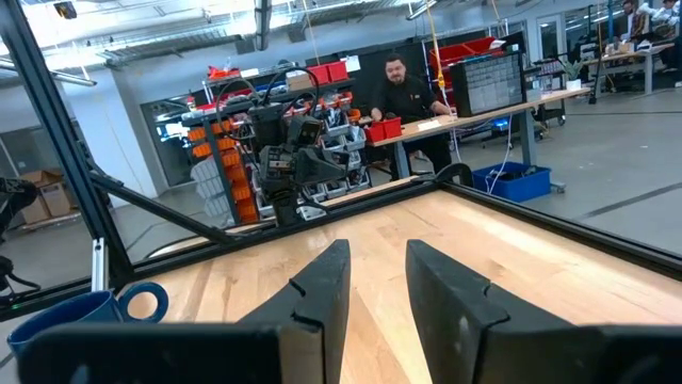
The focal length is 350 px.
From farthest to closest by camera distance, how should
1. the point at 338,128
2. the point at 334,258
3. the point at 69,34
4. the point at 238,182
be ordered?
the point at 69,34
the point at 238,182
the point at 338,128
the point at 334,258

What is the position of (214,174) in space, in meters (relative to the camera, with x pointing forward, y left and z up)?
(2.670, 0.992, 0.150)

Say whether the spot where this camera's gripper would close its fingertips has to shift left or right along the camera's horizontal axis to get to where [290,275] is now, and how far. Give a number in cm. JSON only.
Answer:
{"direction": "left", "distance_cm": 9.7}

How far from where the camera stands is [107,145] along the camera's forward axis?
16.513ft

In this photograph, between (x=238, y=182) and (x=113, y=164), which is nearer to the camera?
(x=238, y=182)

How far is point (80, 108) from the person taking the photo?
4890mm

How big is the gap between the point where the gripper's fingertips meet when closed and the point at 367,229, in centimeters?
57.8

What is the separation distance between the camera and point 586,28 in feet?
16.223

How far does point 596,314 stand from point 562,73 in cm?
296.0

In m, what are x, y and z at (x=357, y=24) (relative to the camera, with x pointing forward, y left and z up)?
(5.143, -0.226, 2.543)

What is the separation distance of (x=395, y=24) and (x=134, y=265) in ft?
17.601

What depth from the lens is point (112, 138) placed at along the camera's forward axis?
504.0cm

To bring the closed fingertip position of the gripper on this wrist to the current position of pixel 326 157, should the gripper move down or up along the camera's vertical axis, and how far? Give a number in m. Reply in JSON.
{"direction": "up", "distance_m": 0.083}

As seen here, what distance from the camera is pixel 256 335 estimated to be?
0.113 feet

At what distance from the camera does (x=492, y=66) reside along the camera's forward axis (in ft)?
8.120

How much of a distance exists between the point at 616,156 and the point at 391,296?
12.636 feet

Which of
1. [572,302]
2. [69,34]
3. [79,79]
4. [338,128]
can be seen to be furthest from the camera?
[79,79]

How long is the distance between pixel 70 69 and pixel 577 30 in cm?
723.7

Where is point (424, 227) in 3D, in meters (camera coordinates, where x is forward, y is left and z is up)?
(0.632, -0.151, -0.062)

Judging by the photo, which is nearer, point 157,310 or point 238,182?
point 157,310

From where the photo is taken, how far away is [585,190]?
8.890 ft

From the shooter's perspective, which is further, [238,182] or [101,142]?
[101,142]

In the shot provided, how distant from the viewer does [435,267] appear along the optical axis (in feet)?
0.272

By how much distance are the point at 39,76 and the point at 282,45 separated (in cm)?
504.1

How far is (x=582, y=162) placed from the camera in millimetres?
3346

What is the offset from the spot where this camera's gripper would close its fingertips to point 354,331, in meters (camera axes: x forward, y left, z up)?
(0.289, -0.003, -0.141)

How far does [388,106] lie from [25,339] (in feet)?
8.235
